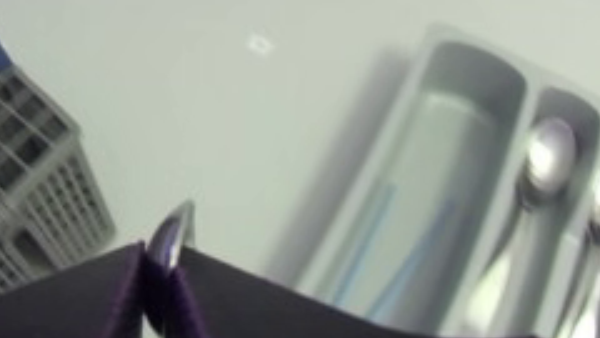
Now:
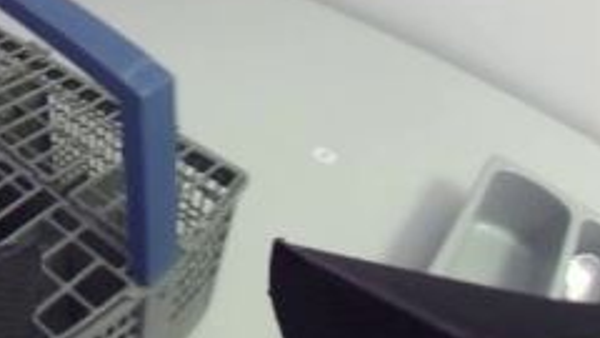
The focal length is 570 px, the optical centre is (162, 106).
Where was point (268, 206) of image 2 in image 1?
[205, 115]
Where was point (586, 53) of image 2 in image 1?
out of view
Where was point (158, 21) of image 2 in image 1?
out of view
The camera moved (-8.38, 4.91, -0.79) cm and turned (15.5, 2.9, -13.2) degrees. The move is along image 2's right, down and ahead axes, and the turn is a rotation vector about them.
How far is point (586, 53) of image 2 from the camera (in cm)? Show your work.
In image 1: out of view, so can't triangulate
Estimated depth ≈ 49.8 cm
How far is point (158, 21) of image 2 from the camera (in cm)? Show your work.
In image 1: out of view, so can't triangulate
Estimated depth ≈ 63.1 cm
